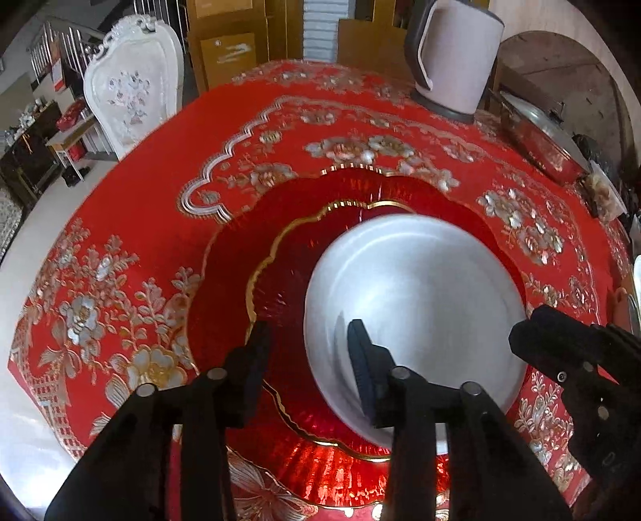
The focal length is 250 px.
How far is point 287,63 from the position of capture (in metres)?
0.476

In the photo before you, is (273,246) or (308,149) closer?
(273,246)

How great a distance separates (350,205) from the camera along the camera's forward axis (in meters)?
0.164

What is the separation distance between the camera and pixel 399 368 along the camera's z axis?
0.078 meters

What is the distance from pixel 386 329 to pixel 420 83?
0.423 metres

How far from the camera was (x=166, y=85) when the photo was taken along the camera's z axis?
18.77 inches

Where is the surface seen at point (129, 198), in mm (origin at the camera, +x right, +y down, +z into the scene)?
(-201, -72, 218)

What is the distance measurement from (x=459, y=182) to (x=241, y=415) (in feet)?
0.975

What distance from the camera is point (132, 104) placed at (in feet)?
1.733

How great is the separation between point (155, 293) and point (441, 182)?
0.296m

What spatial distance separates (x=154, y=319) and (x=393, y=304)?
16.5cm

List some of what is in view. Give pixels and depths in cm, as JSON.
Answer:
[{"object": "red plate", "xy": [240, 257], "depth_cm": 13.5}, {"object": "white plate", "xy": [417, 317], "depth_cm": 13.9}]

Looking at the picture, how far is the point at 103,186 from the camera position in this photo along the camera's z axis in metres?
0.234

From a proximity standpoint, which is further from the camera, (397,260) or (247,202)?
(247,202)

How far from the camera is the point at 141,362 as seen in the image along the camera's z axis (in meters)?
0.135

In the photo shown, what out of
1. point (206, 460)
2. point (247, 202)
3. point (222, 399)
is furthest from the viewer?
point (247, 202)

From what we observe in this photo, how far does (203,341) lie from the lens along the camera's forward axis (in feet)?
0.348

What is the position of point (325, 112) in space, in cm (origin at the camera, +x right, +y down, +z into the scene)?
(2.4, -21.6, 30.6)
